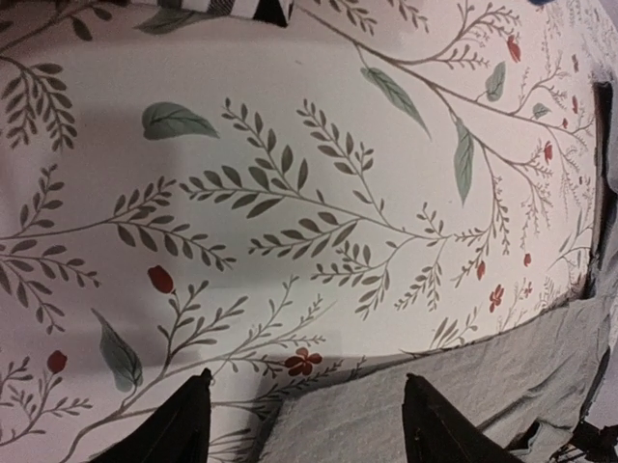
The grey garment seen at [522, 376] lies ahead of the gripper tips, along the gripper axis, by 8.0 centimetres.
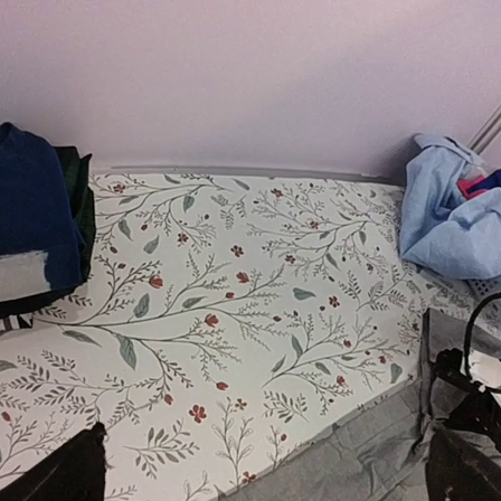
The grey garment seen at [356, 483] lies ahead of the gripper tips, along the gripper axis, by 14.9 centimetres.
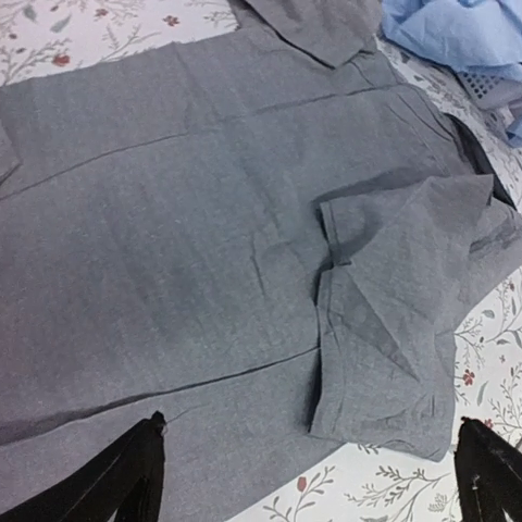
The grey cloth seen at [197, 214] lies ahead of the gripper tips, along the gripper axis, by 17.4 centimetres.
